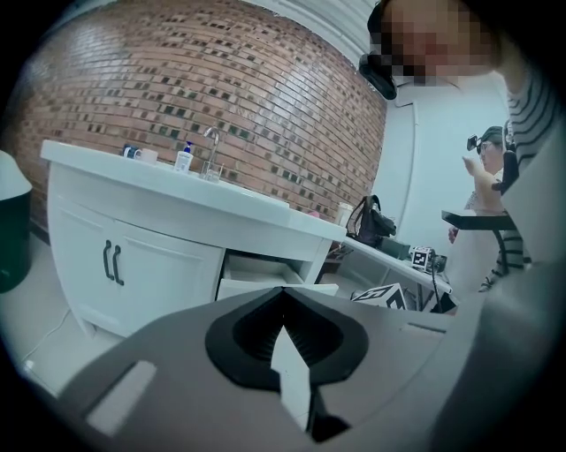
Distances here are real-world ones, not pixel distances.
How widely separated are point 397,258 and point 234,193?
0.800 m

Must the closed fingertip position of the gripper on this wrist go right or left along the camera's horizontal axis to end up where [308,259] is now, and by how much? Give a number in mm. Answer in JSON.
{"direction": "right", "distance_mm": 69}

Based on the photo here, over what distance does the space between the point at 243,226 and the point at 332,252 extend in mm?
843

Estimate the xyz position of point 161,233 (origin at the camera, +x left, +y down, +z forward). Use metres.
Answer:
(0.283, 0.021, 0.243)

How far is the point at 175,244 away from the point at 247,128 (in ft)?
2.331

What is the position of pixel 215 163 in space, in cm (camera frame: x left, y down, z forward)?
(37.2, -32.8, 63.7)

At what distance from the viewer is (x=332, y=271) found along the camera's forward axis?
1128 mm

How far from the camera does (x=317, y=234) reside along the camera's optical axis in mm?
373

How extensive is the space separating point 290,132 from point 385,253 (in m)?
0.917

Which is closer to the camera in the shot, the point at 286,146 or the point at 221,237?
the point at 221,237

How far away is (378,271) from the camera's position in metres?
1.008

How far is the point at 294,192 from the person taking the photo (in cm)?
88.1

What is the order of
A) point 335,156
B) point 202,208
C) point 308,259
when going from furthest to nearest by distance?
point 335,156
point 308,259
point 202,208

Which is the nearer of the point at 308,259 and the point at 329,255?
the point at 308,259

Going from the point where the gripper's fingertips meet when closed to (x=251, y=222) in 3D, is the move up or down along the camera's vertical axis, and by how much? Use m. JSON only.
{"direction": "up", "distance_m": 0.057}

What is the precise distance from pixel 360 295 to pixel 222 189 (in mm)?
319

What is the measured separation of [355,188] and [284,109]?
0.882 meters

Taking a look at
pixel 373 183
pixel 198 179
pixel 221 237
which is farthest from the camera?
pixel 373 183

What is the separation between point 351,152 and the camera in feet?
3.285

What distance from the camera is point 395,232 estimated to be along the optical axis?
0.718 metres

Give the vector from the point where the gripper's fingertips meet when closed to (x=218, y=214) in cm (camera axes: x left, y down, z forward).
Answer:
(15.5, -7.4, 17.1)

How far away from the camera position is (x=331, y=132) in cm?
87.3

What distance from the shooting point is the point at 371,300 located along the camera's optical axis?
137 millimetres

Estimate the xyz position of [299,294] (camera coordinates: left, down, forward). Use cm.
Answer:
(-1.1, 5.2, 9.2)

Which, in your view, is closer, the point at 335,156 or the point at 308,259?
the point at 308,259

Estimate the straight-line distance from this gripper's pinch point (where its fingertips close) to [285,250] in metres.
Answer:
0.266

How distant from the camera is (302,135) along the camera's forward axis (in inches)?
31.23
